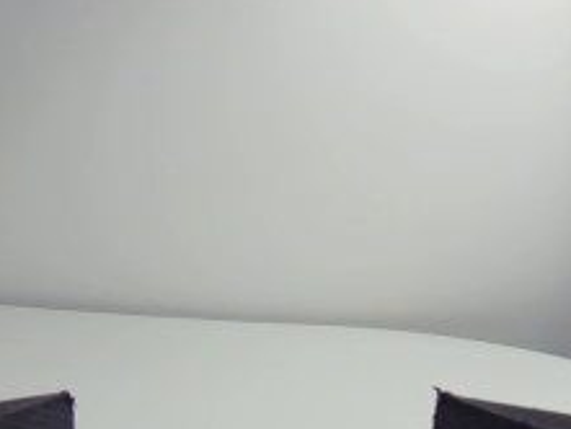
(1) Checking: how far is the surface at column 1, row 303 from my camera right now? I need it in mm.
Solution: Seen from the camera, the surface at column 1, row 303 lies at a depth of 779mm.
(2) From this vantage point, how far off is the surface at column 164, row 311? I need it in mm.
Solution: The surface at column 164, row 311 appears at a camera distance of 789mm.
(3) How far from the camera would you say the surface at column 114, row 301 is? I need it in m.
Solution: In this image, the depth of the surface at column 114, row 301 is roughly 0.781m.
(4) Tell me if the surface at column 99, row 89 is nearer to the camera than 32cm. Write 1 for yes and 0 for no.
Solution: 0
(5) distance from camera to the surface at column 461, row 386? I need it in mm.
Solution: Looking through the camera, the surface at column 461, row 386 is about 594mm away.
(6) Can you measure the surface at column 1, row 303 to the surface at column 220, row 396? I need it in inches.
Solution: Straight-line distance, the surface at column 1, row 303 to the surface at column 220, row 396: 16.8in.
